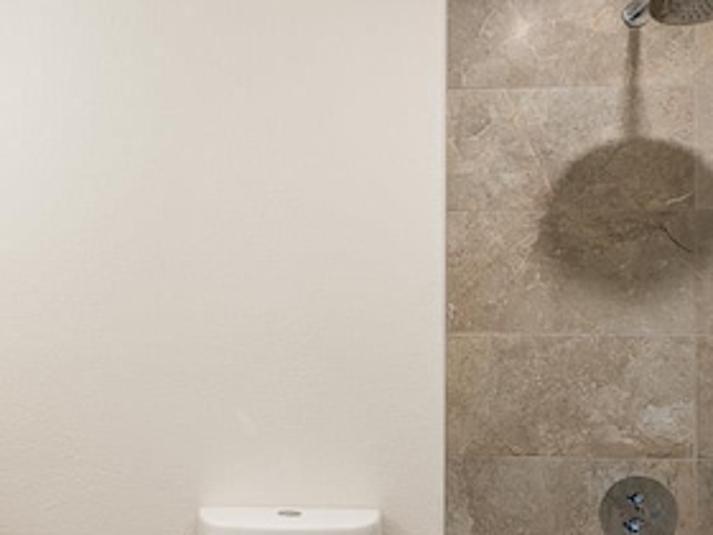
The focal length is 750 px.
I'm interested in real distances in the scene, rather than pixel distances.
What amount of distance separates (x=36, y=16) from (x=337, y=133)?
79cm

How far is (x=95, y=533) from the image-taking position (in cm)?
171

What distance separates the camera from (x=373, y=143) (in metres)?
1.88

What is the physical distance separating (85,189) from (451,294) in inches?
36.2

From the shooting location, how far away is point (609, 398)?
1.83 m

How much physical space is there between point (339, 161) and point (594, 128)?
0.59 metres

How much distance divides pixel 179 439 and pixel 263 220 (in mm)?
568

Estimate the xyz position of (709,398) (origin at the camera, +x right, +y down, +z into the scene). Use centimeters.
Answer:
(80, 31, 185)

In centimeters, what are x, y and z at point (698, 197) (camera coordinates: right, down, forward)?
(77, -14, 191)

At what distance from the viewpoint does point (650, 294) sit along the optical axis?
1.87 meters

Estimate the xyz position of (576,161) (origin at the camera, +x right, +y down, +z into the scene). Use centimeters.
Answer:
(49, -23, 190)

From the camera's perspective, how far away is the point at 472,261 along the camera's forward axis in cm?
185

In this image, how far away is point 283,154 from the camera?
1.86 meters

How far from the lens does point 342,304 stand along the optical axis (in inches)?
71.9

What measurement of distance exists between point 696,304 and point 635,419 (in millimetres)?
296

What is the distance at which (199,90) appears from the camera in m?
1.86

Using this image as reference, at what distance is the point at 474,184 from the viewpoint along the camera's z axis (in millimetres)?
1877

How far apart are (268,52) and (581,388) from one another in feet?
3.56
